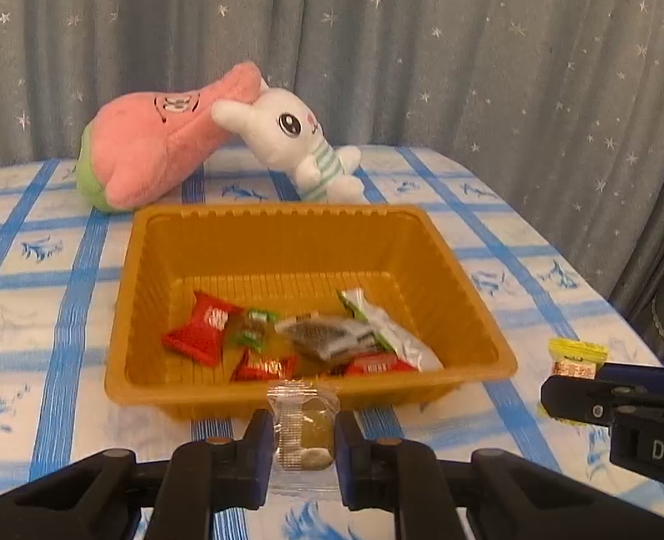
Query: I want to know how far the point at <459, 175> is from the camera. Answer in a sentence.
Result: The camera is 72.9 cm from the point at <459, 175>.
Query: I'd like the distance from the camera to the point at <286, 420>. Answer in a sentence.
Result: It's about 14.3 cm away.
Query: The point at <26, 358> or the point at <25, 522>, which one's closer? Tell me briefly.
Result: The point at <25, 522>.
